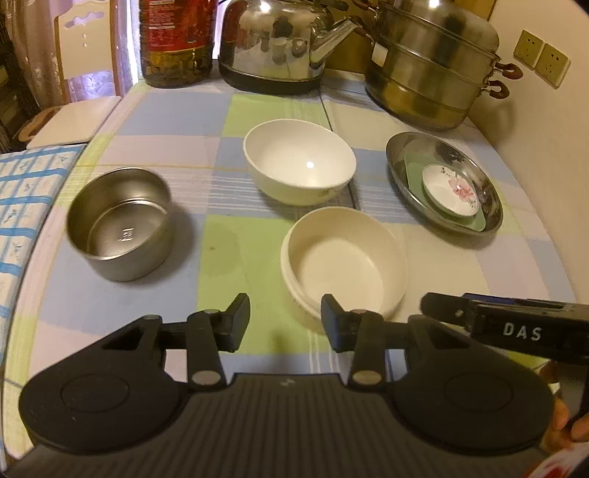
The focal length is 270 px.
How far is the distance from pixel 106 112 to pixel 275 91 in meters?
0.96

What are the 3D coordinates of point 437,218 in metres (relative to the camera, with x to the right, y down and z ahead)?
(0.185, -0.018, 0.302)

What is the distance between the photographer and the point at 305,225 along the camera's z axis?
0.25 meters

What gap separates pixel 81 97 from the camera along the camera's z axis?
1.22 meters

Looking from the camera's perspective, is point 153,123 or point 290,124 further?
point 153,123

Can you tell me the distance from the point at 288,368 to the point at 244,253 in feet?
0.40

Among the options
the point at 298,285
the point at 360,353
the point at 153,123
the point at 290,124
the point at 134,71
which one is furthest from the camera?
the point at 134,71

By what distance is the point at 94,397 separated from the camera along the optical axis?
0.04m

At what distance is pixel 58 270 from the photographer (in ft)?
0.71

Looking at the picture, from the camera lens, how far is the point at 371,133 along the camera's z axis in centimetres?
44.2

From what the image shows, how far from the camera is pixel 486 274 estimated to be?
29.5 centimetres

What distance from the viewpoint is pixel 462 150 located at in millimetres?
479

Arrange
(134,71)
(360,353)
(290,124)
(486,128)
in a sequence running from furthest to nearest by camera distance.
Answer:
(134,71) → (486,128) → (290,124) → (360,353)

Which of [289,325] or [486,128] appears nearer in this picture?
[289,325]

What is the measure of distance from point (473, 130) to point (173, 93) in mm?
716

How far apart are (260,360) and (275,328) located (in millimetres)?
32

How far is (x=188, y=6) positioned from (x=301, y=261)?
0.46 m

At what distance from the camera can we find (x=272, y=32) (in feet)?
1.26

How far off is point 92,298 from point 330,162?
0.30 metres

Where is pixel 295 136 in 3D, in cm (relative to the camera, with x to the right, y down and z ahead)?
(1.0, -11.9, 32.6)

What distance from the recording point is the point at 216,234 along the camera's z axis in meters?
0.28

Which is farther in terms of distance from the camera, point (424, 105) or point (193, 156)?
point (424, 105)

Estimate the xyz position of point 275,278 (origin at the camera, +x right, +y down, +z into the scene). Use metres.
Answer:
(-0.011, 0.044, 0.261)
